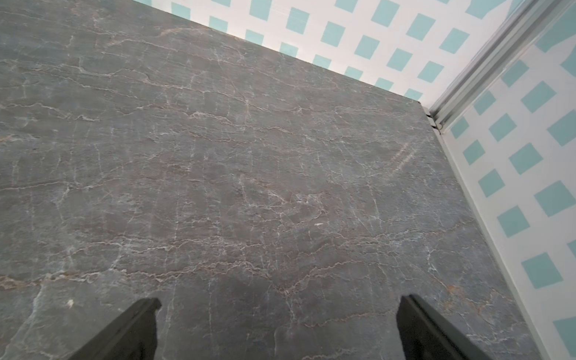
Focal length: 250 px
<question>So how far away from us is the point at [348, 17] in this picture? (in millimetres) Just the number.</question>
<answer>386</answer>
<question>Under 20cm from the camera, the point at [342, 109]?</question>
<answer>no</answer>
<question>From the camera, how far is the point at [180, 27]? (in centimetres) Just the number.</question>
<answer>34.5</answer>
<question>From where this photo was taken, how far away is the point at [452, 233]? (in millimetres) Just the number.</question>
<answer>275</answer>
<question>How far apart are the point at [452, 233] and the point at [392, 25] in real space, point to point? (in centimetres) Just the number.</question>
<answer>30.1</answer>
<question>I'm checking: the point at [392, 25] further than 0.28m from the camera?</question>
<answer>yes</answer>
